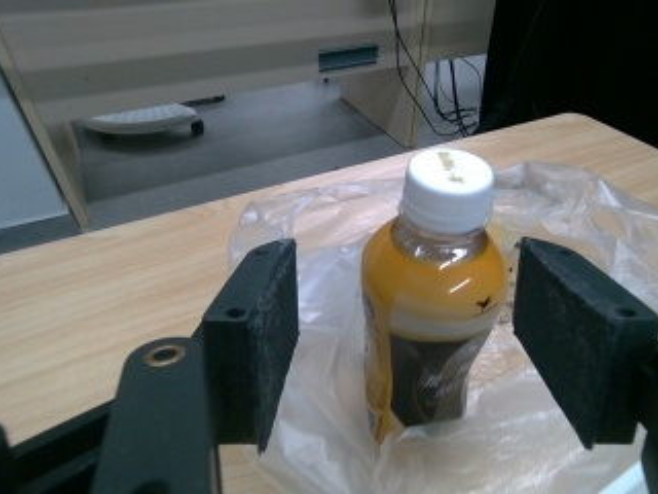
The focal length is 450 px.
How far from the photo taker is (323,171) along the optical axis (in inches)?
62.86

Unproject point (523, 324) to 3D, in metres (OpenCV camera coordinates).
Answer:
(0.043, 0.017, 0.096)

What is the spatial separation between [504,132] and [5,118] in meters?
1.168

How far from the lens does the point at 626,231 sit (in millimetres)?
287

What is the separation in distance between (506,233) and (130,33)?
3.812ft

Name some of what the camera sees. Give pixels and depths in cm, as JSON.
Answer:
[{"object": "bottle", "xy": [434, 299], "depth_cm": 15.3}, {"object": "white cap", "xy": [447, 188], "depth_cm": 13.9}]

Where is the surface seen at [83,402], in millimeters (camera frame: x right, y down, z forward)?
(-143, 91, 268)

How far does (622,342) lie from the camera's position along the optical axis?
2.57 inches

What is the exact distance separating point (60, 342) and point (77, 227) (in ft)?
3.900

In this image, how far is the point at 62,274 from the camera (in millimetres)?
352

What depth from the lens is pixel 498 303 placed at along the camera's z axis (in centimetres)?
16.0

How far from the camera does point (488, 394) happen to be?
165 mm

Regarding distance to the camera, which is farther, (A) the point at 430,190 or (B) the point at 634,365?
(A) the point at 430,190

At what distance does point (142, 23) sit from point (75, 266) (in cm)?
100.5

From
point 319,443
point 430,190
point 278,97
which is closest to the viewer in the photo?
point 430,190

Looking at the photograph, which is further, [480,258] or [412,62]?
[412,62]

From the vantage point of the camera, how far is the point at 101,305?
326mm

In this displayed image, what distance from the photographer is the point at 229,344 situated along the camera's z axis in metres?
0.071
